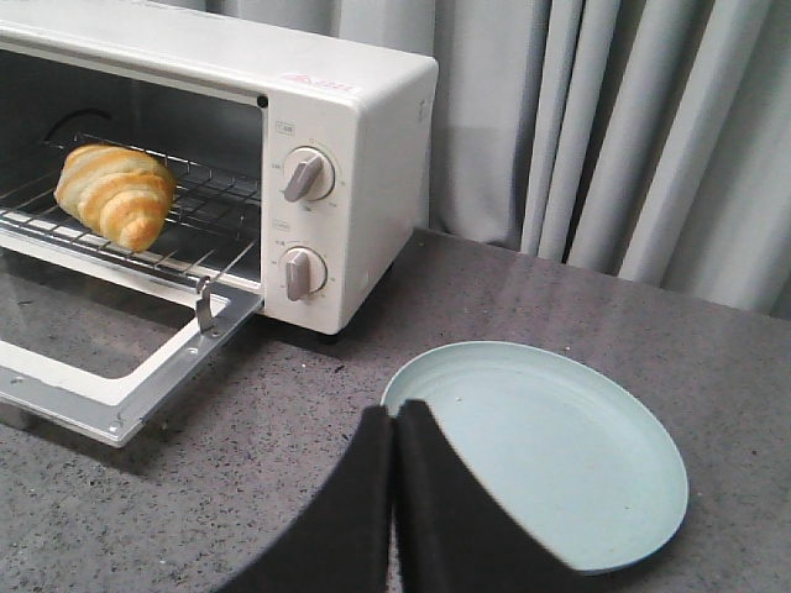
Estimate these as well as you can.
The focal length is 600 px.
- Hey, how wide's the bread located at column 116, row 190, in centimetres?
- I'd put it at 9.0 cm.
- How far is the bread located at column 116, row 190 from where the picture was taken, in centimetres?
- 45.0 cm, roughly.
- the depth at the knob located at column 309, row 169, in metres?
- 0.402 m or so.
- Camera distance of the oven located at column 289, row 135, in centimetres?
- Estimated at 41.0 cm.
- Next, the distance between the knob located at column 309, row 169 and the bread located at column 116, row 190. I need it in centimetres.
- Roughly 15.7 cm in a straight line.
